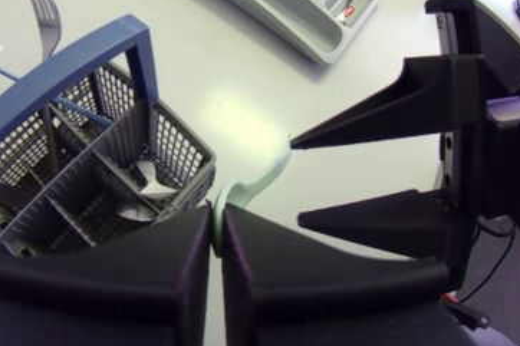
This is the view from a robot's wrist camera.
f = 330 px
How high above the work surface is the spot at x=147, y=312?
29.3 cm.
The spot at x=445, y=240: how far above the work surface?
22.6 cm.
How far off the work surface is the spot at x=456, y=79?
26.9 cm.
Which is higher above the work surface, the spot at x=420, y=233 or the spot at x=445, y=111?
The spot at x=445, y=111.
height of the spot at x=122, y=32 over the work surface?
20.9 cm.
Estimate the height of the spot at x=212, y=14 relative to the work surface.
0.0 cm.
